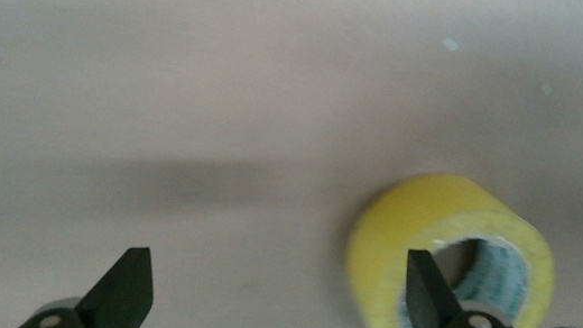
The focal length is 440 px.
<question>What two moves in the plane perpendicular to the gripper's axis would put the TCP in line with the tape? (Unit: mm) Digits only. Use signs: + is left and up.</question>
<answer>(-76, +4)</answer>
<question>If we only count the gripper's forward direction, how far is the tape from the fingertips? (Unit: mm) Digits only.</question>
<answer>62</answer>
